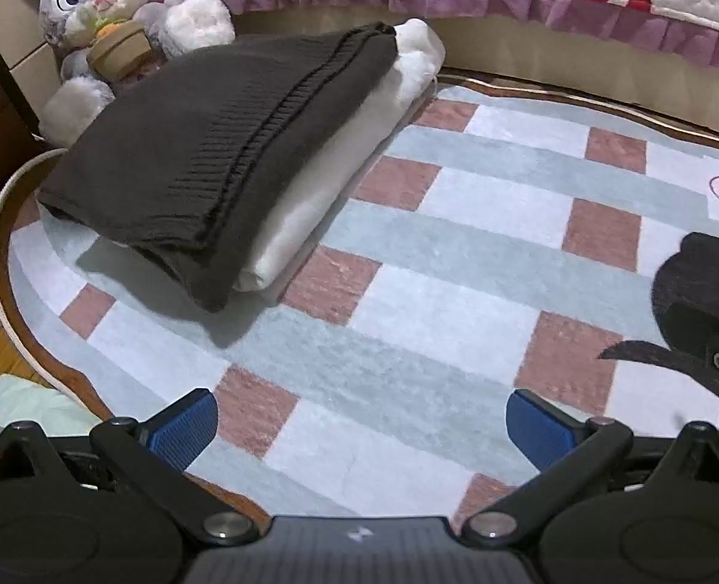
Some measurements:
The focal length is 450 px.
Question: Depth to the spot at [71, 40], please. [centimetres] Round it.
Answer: 50 centimetres, roughly.

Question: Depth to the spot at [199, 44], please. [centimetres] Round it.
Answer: 53 centimetres, roughly.

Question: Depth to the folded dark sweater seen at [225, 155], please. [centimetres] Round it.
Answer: 33 centimetres, roughly.

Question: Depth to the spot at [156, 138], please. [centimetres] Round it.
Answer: 37 centimetres, roughly.

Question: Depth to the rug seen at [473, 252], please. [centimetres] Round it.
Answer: 37 centimetres, roughly.

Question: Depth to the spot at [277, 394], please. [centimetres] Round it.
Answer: 32 centimetres, roughly.

